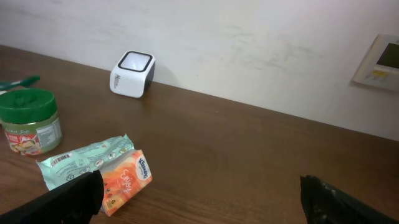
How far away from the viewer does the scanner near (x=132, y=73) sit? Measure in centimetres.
Estimated at 51 cm.
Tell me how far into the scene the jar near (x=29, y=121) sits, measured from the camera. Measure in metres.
The jar near (x=29, y=121) sits about 0.28 m away.
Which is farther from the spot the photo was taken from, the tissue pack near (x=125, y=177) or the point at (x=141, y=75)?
Farther: the point at (x=141, y=75)
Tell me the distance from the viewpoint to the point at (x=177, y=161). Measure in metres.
0.35 m from the camera.
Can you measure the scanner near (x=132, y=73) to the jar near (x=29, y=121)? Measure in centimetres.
Approximately 27 cm.
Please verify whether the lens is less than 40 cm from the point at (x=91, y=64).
no
